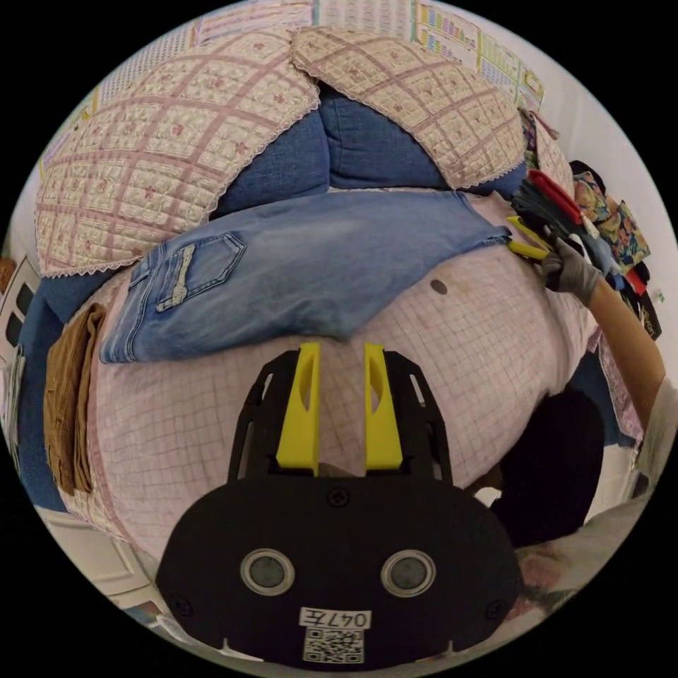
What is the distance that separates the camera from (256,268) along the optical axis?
0.395m

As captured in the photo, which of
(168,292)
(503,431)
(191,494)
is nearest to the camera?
(191,494)

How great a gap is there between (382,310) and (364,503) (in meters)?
0.353

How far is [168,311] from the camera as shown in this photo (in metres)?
0.327

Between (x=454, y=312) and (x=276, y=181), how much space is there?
658 millimetres

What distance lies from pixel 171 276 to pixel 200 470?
0.429 m

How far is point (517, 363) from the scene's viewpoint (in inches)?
13.05

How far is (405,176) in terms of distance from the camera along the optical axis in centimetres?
61.8

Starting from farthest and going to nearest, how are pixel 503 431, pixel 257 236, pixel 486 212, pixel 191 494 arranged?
pixel 486 212 → pixel 257 236 → pixel 503 431 → pixel 191 494

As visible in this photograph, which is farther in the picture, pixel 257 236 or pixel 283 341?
pixel 257 236

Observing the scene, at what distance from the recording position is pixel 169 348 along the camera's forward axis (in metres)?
0.290

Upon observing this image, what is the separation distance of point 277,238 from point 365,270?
0.787ft

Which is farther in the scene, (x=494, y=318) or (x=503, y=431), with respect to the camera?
(x=494, y=318)

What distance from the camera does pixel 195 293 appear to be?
1.156ft

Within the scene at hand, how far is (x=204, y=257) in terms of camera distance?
0.394 meters

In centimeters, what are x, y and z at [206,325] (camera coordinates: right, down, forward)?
(-24.9, -3.5, 31.9)

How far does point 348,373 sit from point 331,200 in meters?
0.541

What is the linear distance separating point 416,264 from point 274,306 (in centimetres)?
32.8

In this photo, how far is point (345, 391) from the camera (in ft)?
0.994

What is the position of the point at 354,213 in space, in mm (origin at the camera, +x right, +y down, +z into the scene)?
(42, -377, 501)

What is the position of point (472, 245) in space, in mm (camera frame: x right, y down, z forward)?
(411, -309, 495)

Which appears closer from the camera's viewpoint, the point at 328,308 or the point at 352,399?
the point at 352,399

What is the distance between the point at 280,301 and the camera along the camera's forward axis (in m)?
0.354
